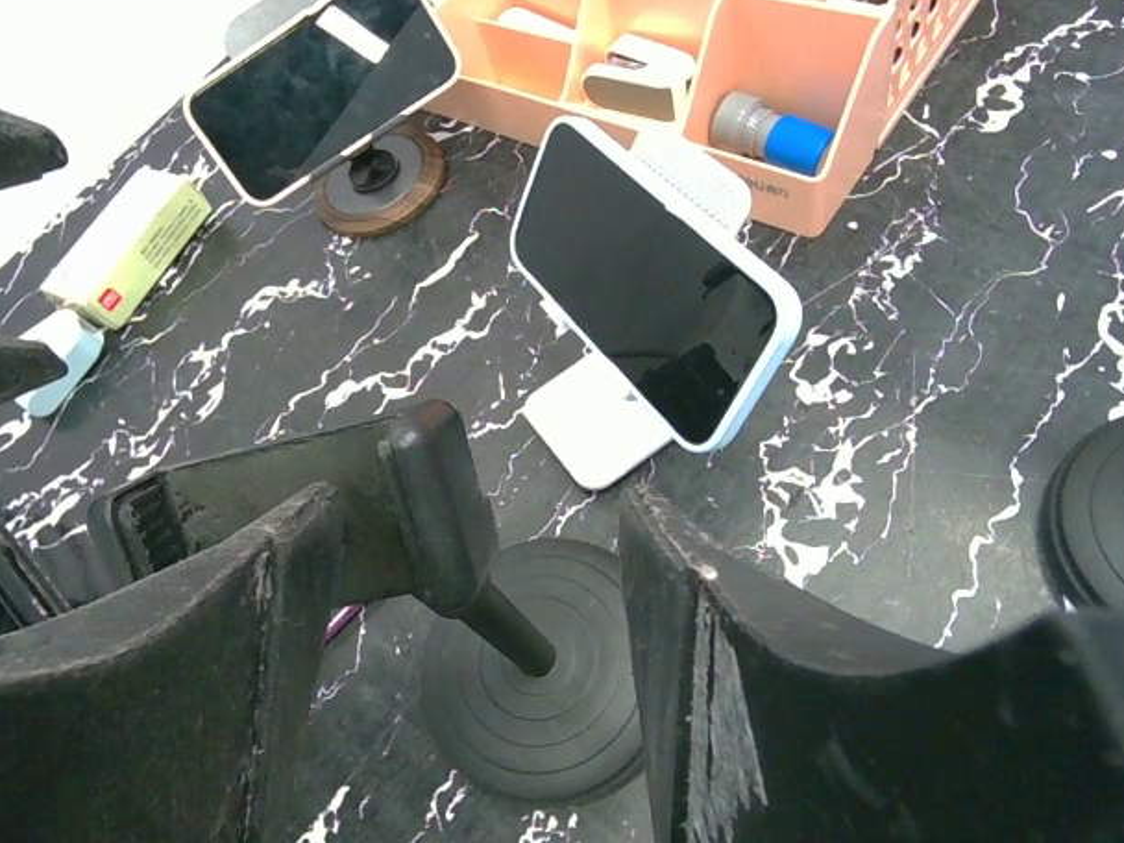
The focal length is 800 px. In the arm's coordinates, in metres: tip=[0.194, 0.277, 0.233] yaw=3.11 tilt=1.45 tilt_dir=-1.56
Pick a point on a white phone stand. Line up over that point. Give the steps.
White phone stand: at (599, 427)
Spot straight below the gripper: (475, 502)
Gap right in the image ~ -0.011 m, after correcting for the viewing angle (in raw pixels, the point is right of the landing spot)
Gap up in the image ~ 0.138 m
Image right, in the arm's axes = (cos(yaw), sin(yaw)) = (cos(3.11), sin(3.11)) = (-1.000, 0.032)
Image up, in the arm's axes = (-sin(yaw), cos(yaw)) = (-0.032, -1.000)
Move = gap right * image right + gap up * image up = -0.011 * (-1.000, 0.032) + 0.138 * (-0.032, -1.000) = (0.007, -0.138) m
Target = tip + move = (0.194, 0.277) + (0.007, -0.138) = (0.201, 0.139) m
Distance to move = sqrt(0.007**2 + (-0.138)**2) = 0.138 m
Lined up before moving (within 0.02 m)? 0.138 >= 0.02, so no
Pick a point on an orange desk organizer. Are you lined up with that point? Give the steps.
Orange desk organizer: at (790, 37)
Spot straight below the gripper: (475, 502)
Gap right in the image ~ 0.112 m
Gap up in the image ~ 0.305 m
Image right, in the arm's axes = (cos(yaw), sin(yaw)) = (cos(3.11), sin(3.11)) = (-1.000, 0.032)
Image up, in the arm's axes = (-sin(yaw), cos(yaw)) = (-0.032, -1.000)
Move = gap right * image right + gap up * image up = 0.112 * (-1.000, 0.032) + 0.305 * (-0.032, -1.000) = (-0.122, -0.301) m
Target = tip + move = (0.194, 0.277) + (-0.122, -0.301) = (0.072, -0.024) m
Distance to move = sqrt((-0.122)**2 + (-0.301)**2) = 0.325 m
Lined up (within 0.02 m)? 0.325 >= 0.02, so no
